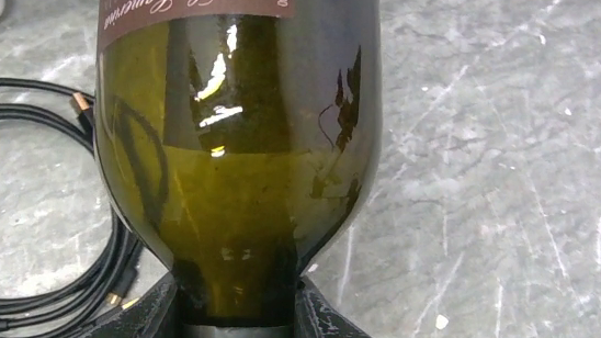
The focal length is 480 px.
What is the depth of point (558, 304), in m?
0.371
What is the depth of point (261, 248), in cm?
10.8
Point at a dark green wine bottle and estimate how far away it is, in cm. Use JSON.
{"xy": [239, 93], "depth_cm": 9.6}
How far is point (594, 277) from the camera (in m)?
0.382
